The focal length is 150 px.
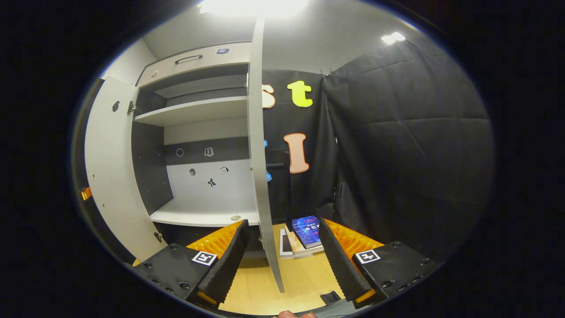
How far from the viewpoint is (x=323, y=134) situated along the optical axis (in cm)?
103.4

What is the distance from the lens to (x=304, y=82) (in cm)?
99.6

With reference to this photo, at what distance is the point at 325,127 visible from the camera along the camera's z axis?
103.1cm

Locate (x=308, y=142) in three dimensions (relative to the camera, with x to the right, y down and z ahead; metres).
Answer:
(0.179, -0.160, 1.017)

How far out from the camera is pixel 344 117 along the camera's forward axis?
869 millimetres

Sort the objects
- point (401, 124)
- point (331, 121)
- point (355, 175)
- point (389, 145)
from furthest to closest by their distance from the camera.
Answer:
point (331, 121) > point (355, 175) > point (389, 145) > point (401, 124)

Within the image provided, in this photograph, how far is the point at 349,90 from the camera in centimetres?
76.1

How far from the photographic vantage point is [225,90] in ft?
1.76

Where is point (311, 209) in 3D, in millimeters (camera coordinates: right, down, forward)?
(224, 430, 1065)

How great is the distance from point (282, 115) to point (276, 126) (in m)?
0.11

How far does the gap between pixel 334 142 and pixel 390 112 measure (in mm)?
526

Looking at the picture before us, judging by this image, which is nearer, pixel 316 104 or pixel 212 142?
pixel 212 142

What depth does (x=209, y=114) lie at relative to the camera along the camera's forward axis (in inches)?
17.49

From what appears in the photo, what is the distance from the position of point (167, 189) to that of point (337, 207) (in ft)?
3.65

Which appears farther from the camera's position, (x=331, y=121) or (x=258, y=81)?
(x=331, y=121)

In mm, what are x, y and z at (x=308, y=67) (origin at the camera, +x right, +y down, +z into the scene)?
(222, -974, 1010)

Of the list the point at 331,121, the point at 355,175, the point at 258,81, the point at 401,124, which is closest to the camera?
the point at 258,81

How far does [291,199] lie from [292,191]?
0.07 metres

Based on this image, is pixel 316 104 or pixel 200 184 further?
pixel 316 104

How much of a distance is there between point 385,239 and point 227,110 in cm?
108.7

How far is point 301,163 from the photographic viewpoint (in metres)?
1.00

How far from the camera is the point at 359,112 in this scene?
2.374ft

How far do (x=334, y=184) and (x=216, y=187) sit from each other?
0.82 metres
